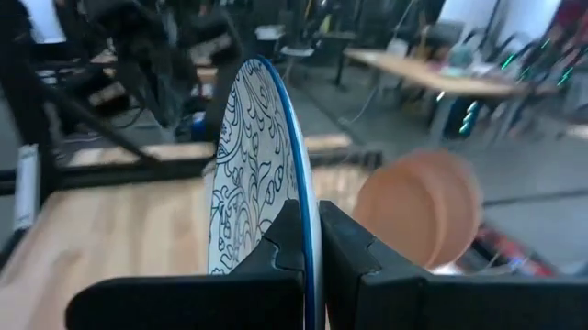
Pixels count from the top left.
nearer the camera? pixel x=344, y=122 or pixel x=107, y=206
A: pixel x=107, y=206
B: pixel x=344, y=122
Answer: A
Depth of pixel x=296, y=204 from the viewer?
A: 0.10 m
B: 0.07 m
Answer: A
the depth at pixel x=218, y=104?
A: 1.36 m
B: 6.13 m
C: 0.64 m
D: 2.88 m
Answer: C
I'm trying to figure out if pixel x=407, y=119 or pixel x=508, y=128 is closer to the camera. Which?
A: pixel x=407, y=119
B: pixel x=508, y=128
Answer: B
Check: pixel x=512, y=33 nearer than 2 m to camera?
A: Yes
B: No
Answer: B
